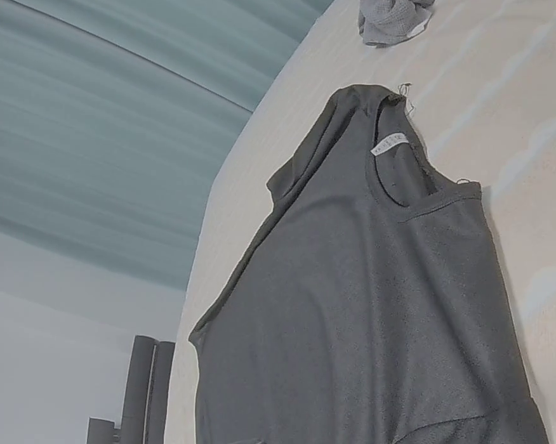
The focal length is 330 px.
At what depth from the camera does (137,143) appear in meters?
1.96

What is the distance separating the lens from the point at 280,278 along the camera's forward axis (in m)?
0.41

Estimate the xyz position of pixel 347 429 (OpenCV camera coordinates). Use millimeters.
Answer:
(40, 146, 202)

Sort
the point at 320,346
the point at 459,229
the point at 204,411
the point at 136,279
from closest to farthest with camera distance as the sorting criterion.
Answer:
the point at 459,229 < the point at 320,346 < the point at 204,411 < the point at 136,279

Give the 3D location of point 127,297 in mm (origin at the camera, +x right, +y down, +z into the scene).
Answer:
(-1244, 557, 2691)

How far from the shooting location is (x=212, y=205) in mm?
1389

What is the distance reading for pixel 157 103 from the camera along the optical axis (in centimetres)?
178.8

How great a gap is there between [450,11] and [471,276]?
0.34 m

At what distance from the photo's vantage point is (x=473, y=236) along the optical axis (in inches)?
6.49

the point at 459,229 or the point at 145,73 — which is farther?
the point at 145,73

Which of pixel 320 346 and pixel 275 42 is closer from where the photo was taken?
pixel 320 346

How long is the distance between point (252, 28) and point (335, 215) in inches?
58.20

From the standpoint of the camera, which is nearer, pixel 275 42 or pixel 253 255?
pixel 253 255

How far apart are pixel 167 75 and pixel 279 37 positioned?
0.58 meters

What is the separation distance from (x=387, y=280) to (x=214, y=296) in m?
0.58

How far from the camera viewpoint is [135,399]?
207.8 centimetres

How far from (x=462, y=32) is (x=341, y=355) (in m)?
0.33

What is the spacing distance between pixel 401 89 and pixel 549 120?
0.664ft

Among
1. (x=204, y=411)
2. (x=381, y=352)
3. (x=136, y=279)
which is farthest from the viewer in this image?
(x=136, y=279)

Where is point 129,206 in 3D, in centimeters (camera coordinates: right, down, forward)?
(-99.3, -12.1, 228.1)

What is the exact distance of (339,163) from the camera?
15.16 inches

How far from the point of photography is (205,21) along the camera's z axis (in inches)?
59.04

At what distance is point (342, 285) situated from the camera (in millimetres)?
278
